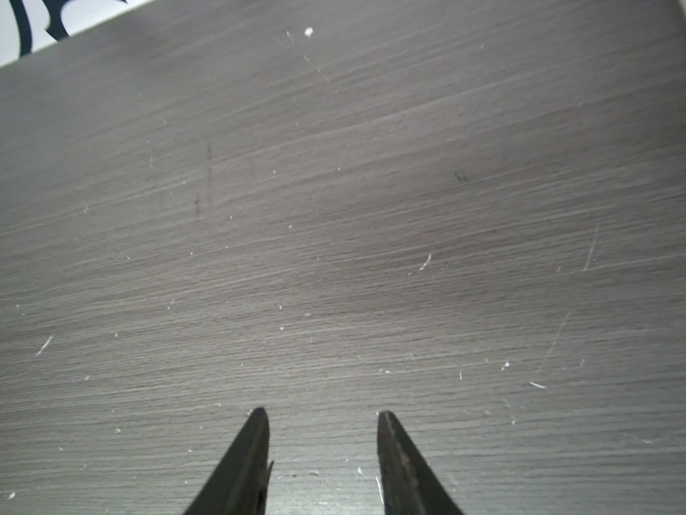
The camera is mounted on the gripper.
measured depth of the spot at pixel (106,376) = 23 cm
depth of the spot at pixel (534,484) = 16 cm
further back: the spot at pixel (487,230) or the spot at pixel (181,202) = the spot at pixel (181,202)
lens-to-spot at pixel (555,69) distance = 20 cm
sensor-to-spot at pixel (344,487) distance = 18 cm
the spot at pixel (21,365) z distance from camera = 25 cm
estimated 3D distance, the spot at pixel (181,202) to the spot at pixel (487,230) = 24 cm
